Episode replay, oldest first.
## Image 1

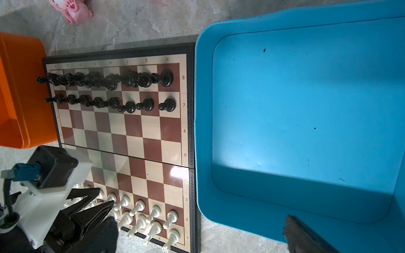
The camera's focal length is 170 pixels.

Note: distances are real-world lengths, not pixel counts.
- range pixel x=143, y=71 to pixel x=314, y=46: 19.1 centimetres.
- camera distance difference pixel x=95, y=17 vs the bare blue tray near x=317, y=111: 7.8 centimetres.
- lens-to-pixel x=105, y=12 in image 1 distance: 24.4 centimetres.
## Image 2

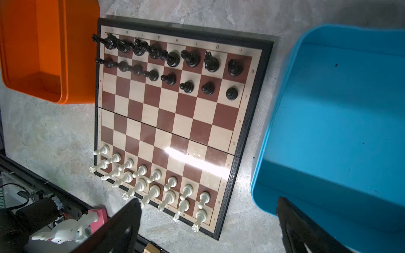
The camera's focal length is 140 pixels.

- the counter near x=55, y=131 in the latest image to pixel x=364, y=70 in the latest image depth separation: 19.4 centimetres.
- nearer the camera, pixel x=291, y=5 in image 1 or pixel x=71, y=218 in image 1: Pixel x=291, y=5 in image 1.
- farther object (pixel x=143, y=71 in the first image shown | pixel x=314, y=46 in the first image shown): Pixel x=143, y=71 in the first image shown.
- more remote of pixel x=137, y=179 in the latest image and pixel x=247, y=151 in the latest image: Pixel x=137, y=179 in the latest image.
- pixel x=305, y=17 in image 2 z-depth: 17.0 centimetres.
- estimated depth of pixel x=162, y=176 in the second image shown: 25.0 centimetres.
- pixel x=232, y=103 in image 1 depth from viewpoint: 20.2 centimetres.
